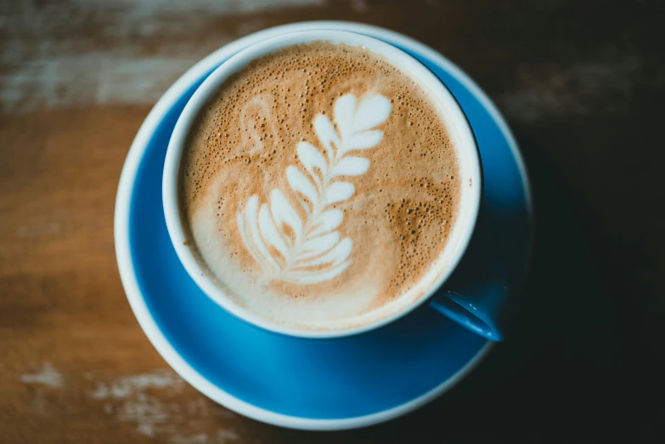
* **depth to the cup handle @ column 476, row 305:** 22.6 cm.
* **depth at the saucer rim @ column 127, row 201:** 25.7 cm.
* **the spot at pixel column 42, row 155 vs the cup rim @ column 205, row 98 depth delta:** 5.4 cm.
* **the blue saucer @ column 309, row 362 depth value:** 25.4 cm.
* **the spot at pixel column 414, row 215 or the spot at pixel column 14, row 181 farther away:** The spot at pixel column 14, row 181.
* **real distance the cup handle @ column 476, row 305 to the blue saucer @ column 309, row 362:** 6.6 cm.
